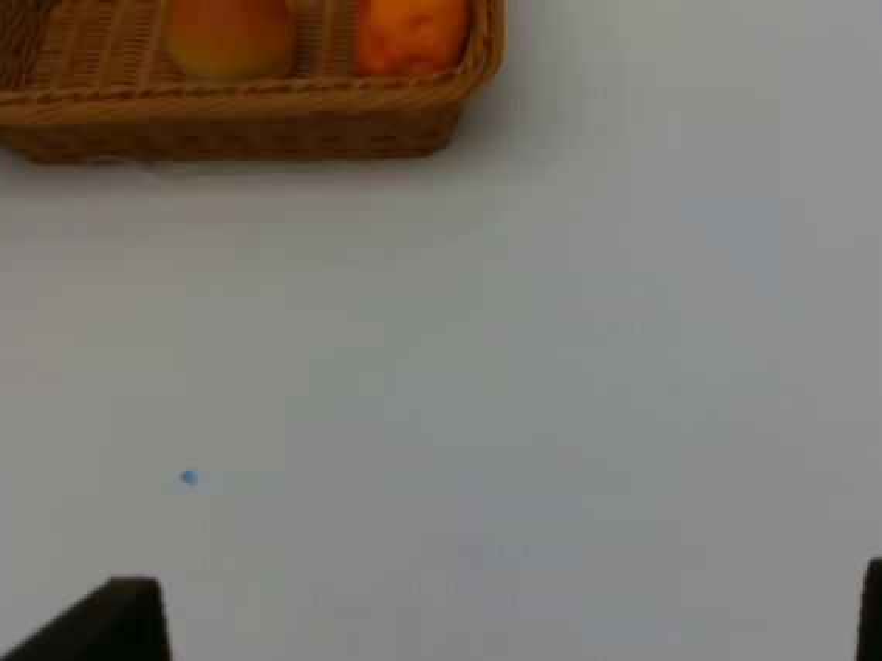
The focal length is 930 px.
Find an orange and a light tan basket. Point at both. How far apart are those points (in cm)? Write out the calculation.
Orange: at (407, 31), depth ≈ 44.3 cm
Light tan basket: at (218, 130), depth ≈ 45.6 cm
Gap in the image plane ≈ 10.2 cm
Depth gap = 45.6 - 44.3 = 1.3 cm
Total distance = √(gap in the image plane² + depth gap²) = √(10.2² + 1.3²) = 10.3 cm
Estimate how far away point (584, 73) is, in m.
0.528
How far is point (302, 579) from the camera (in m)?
0.376
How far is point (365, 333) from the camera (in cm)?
43.9
